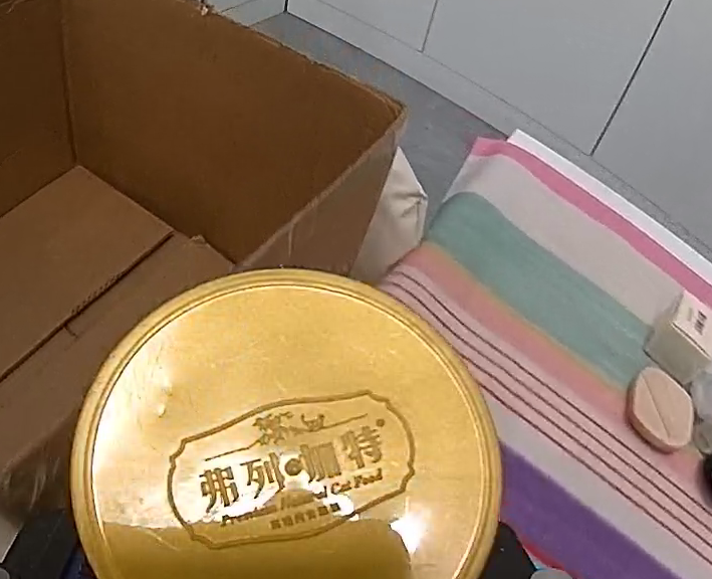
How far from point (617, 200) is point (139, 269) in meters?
0.483

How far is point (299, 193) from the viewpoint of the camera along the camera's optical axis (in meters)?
0.409

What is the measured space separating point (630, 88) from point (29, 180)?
1155 mm

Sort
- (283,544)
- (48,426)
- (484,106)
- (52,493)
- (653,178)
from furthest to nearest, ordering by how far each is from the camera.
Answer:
(484,106), (653,178), (48,426), (52,493), (283,544)

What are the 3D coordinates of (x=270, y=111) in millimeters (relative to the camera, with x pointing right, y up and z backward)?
(-52, 112, -375)

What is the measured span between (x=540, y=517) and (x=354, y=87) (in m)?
0.299

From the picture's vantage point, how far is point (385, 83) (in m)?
1.464

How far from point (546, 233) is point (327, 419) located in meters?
0.512

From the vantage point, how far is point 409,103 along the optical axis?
1432 millimetres

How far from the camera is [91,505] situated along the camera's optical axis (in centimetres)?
7.3

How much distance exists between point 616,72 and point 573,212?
0.776 m

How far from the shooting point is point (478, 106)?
143.9cm

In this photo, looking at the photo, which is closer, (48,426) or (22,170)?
(48,426)

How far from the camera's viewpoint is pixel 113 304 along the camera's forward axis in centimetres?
45.5

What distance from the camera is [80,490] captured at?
0.074m

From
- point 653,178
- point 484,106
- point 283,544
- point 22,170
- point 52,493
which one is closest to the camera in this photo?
point 283,544

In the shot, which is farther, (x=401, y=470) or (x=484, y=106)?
(x=484, y=106)

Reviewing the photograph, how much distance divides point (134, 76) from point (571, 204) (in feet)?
1.382

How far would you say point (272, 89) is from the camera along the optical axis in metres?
0.363

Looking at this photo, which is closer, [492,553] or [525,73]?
[492,553]

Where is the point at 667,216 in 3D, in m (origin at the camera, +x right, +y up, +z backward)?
(0.716, 0.166, -1.282)

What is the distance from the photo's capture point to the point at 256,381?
0.271 ft

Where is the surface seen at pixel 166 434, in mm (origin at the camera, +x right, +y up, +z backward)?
(-25, -19, -78)
